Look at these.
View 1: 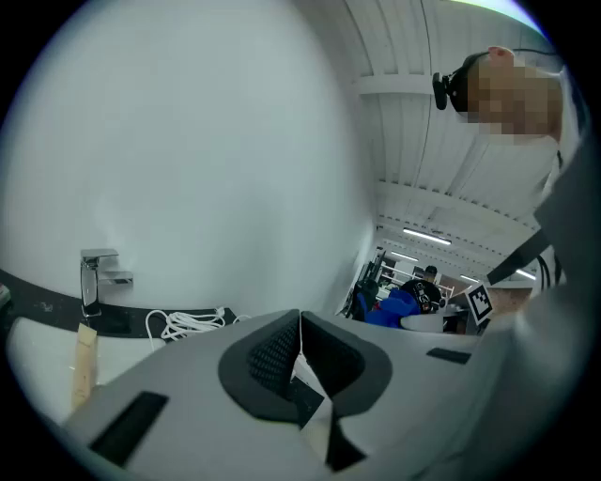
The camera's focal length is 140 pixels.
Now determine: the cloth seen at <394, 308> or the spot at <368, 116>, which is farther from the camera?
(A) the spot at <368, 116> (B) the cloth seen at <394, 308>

(A)

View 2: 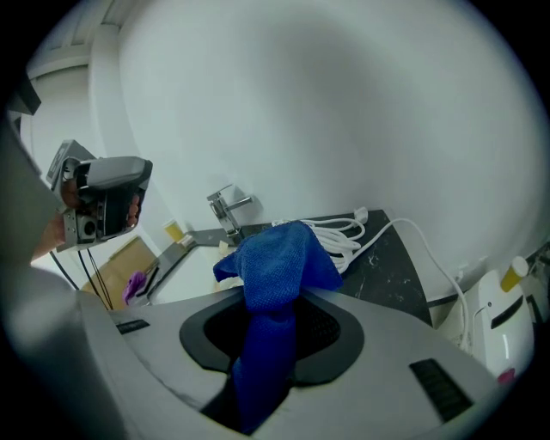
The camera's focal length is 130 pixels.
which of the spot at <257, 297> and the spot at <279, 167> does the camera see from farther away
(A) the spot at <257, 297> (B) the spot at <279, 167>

(B)

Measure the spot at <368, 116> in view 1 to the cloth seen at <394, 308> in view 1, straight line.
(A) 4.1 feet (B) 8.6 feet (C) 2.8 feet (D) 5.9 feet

(B)

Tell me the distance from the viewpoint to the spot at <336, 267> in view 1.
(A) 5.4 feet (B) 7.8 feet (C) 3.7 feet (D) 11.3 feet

(B)

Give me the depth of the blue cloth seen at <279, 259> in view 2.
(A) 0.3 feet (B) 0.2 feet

(A)

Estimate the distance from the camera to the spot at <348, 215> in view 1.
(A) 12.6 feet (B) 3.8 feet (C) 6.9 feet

(C)

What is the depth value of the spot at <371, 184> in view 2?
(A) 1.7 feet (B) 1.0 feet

(B)

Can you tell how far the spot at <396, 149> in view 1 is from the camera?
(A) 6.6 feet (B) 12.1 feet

(A)

